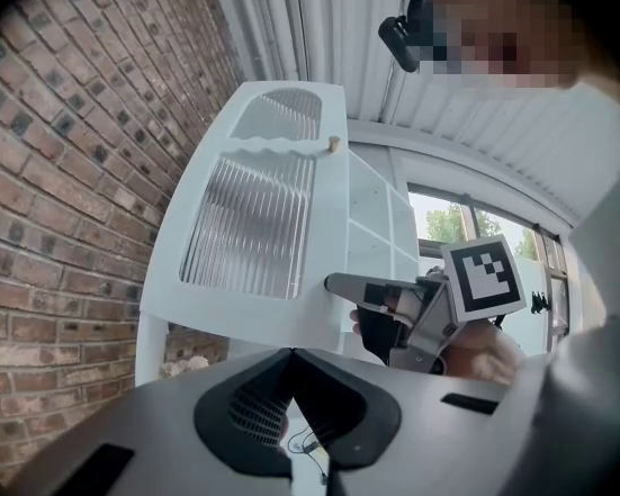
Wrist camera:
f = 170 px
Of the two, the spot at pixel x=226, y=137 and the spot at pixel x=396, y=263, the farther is the spot at pixel x=396, y=263.
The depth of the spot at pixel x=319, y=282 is 215 mm.
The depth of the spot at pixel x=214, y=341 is 747 mm.
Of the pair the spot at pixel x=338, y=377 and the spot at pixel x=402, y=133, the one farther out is the spot at pixel x=402, y=133.
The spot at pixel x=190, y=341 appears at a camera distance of 569 mm.
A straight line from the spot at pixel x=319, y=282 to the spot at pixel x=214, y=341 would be 872 mm long.
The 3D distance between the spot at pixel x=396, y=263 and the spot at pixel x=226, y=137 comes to 835 mm.
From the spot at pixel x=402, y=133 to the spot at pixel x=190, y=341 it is 2145 mm.
